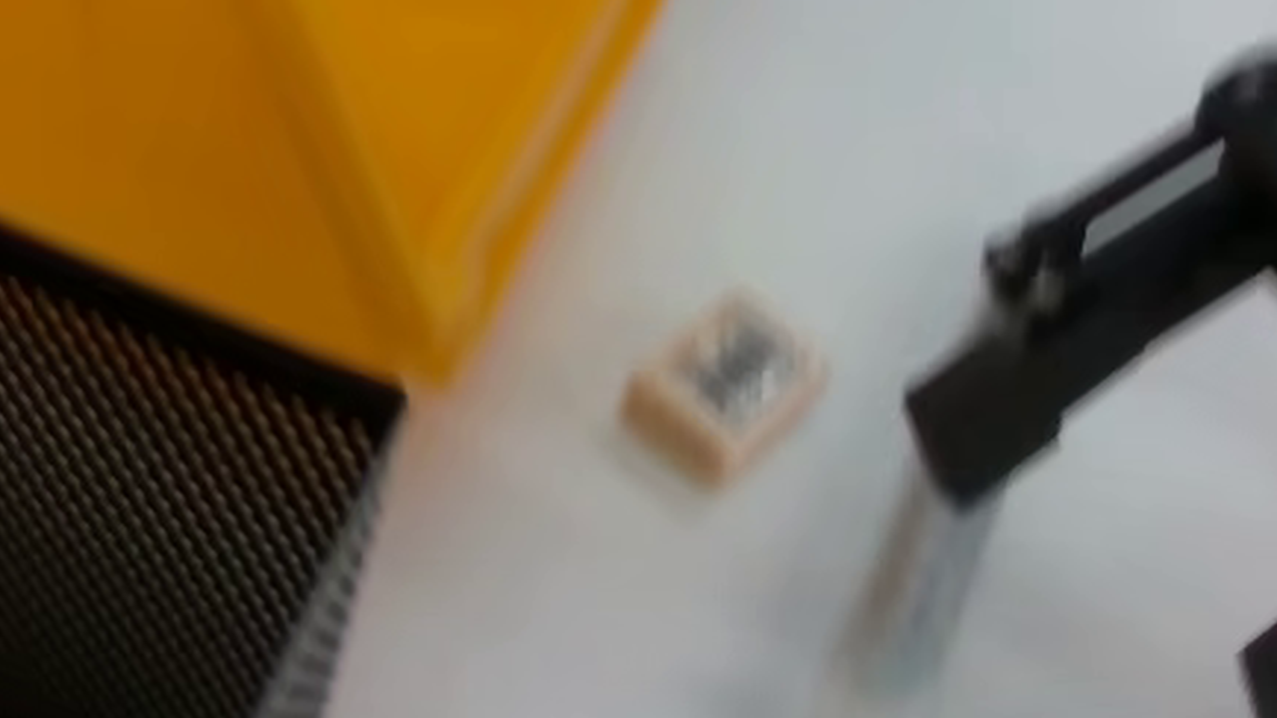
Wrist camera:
width (the eraser located at (740, 378)) - 3.2 centimeters
